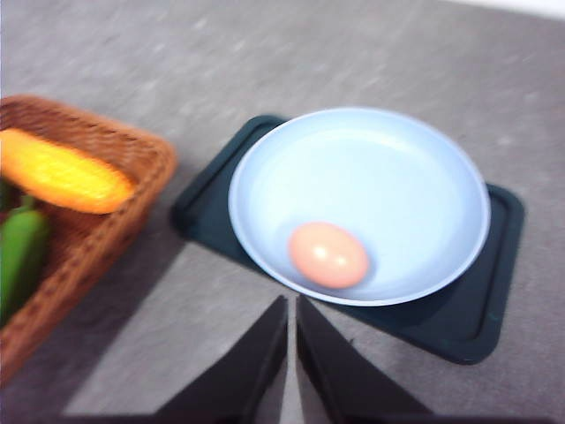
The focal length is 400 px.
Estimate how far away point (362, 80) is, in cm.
45.8
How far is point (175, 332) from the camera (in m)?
0.280
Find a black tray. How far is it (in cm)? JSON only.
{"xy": [454, 322], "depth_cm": 27.5}
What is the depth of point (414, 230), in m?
0.317
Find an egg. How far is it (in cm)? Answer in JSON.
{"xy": [324, 252], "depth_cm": 26.6}
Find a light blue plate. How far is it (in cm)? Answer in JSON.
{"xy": [373, 172], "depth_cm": 35.4}
